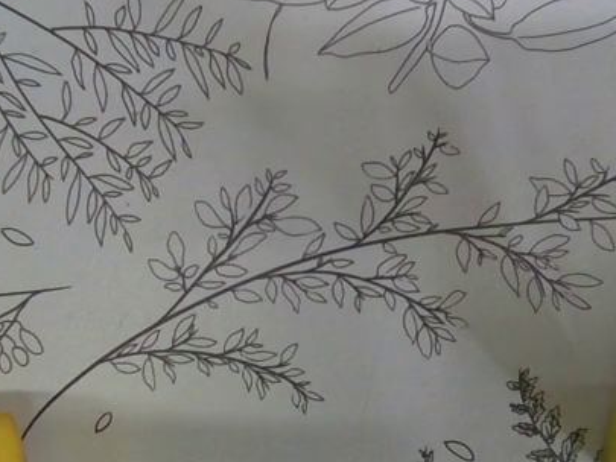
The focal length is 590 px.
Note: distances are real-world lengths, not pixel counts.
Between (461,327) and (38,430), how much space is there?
0.236ft

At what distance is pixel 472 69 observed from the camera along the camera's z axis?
93 millimetres

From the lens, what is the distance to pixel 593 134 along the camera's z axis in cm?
9.3

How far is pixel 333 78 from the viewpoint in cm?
9.4

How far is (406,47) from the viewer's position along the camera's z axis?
0.094 metres

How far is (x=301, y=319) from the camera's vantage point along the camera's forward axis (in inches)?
3.78

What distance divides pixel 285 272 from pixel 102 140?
37 millimetres

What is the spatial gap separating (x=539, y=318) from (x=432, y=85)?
41 millimetres

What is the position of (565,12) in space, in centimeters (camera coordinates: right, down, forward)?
(4.0, -3.4, 9.2)

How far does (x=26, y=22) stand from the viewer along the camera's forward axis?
0.317ft

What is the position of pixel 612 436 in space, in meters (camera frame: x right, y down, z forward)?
(0.048, 0.032, 0.094)

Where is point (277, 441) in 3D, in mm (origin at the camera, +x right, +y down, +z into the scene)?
(-5, 34, 97)

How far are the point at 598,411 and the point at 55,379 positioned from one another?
3.47 inches

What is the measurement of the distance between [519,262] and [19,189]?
0.082 metres

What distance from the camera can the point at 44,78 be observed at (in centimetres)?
9.7

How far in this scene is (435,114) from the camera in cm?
9.4

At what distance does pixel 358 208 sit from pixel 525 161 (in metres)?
0.027

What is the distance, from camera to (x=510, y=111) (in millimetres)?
93
